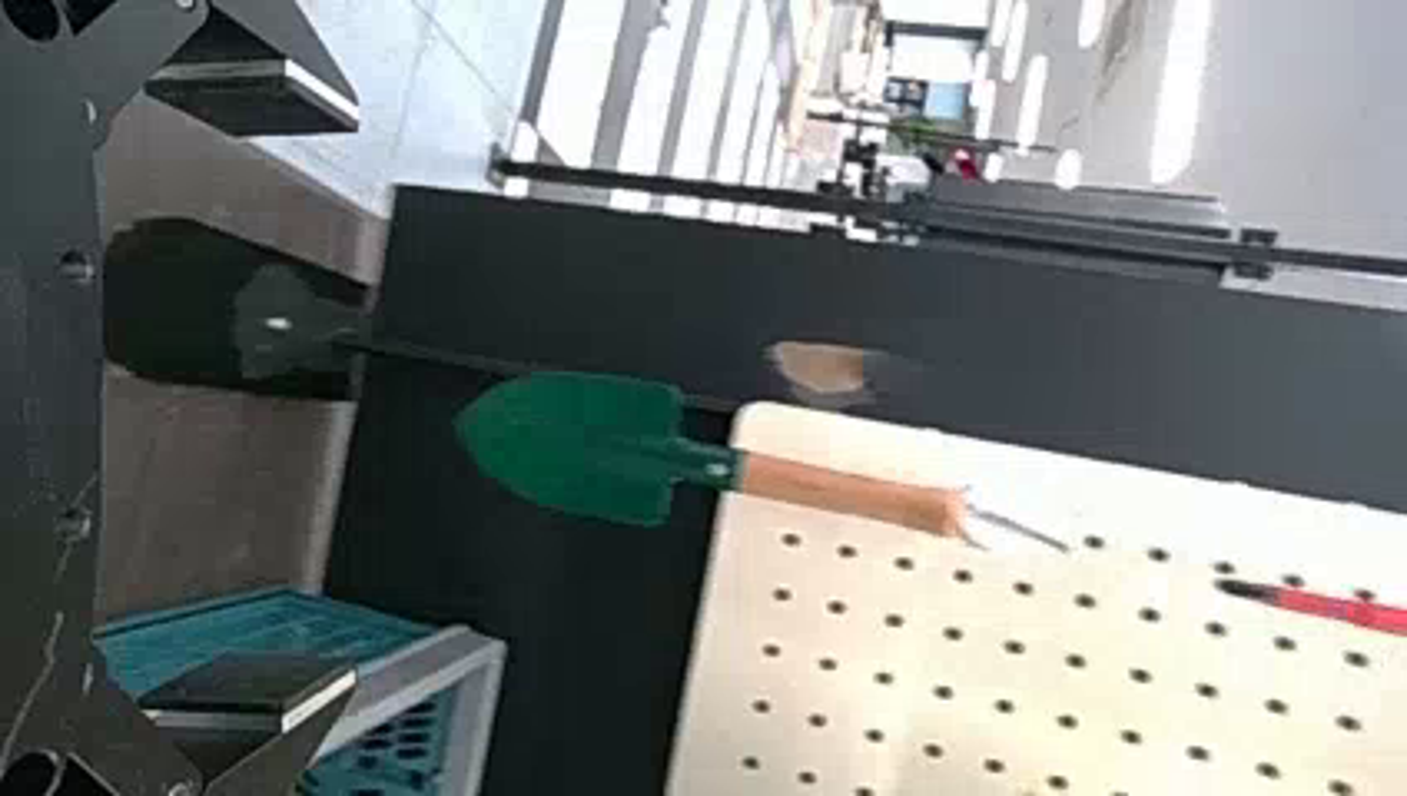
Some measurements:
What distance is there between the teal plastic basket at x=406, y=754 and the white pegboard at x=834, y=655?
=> 0.255m
